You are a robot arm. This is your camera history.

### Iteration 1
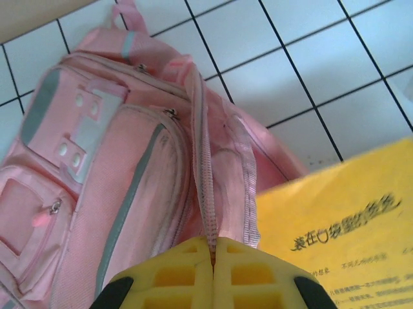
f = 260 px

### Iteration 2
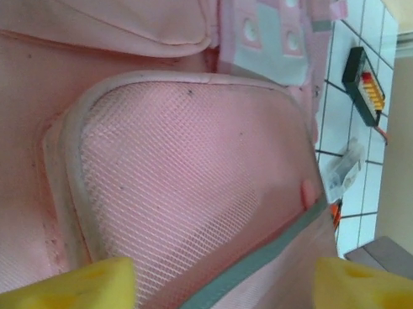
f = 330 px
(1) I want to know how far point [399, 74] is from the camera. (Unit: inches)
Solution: 28.8 in or so.
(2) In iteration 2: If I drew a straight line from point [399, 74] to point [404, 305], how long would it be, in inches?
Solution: Somewhere around 31.4 in.
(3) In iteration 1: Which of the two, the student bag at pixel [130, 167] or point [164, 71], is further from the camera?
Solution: I'd go with point [164, 71].
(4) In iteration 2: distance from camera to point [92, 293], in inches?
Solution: It's 2.8 in away.
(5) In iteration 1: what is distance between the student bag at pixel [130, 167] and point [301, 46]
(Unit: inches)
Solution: The distance is about 11.3 in.
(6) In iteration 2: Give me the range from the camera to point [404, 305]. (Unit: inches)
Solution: That's 2.8 in.
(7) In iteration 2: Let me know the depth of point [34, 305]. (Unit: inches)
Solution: About 2.7 in from the camera.
